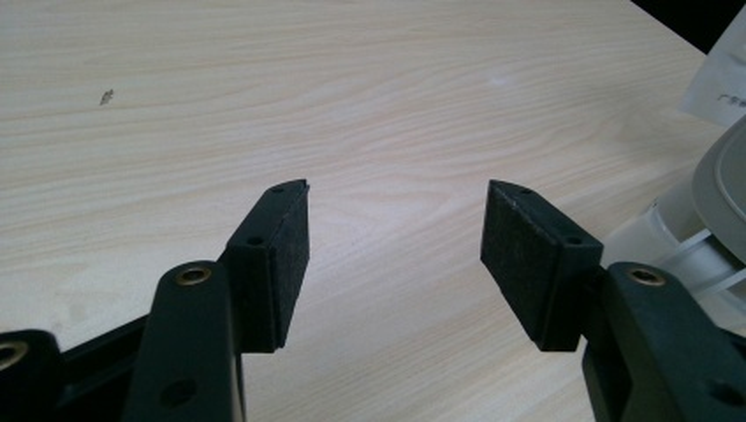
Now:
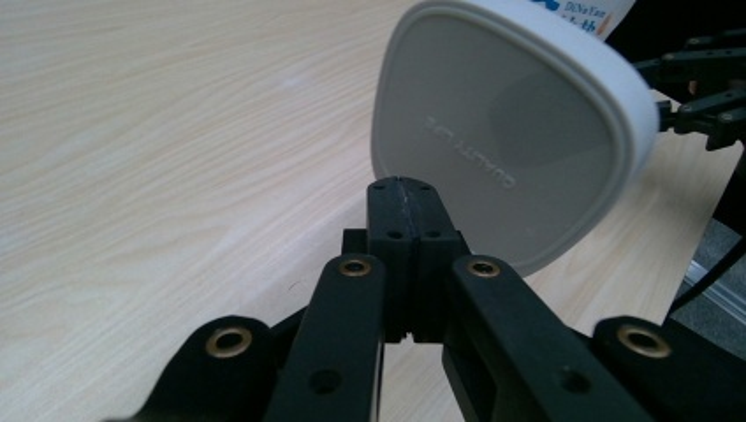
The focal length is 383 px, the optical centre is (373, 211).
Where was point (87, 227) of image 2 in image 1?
[335, 162]
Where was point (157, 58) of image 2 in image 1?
[386, 34]
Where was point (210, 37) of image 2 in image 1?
[428, 25]
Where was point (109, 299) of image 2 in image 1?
[354, 228]
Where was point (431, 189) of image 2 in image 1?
moved
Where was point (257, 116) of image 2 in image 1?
[470, 105]
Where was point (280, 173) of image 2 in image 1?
[492, 160]
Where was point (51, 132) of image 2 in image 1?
[307, 77]
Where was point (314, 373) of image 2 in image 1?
on the gripper
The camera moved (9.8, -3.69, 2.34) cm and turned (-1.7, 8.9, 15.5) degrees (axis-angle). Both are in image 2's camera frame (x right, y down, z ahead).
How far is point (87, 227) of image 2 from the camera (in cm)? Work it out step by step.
In image 1: (335, 162)
Lens distortion: small
Without the rotation = (335, 162) rotated by (1.7, -8.9, -15.5) degrees = (260, 169)
Shift in x = 260 - 87 = 173 px
Pixels from centre = 260 - 373 = -113 px
Depth = (focal length * move right - pixels from centre * move ahead) / shift = (383 * 9.8 - (-113) * 2.34) / 173 = (3753.4 - (-264.42)) / 173 = 4017.82 / 173 = 23.2 cm
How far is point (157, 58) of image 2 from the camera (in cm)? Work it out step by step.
In image 1: (386, 34)
Lens distortion: small
Without the rotation = (386, 34) rotated by (1.7, -8.9, -15.5) degrees = (276, 28)
Shift in x = 276 - 157 = 119 px
Pixels from centre = 276 - 373 = -97 px
Depth = (focal length * move right - pixels from centre * move ahead) / shift = (383 * 9.8 - (-97) * 2.34) / 119 = (3753.4 - (-226.98)) / 119 = 3980.38 / 119 = 33.4 cm
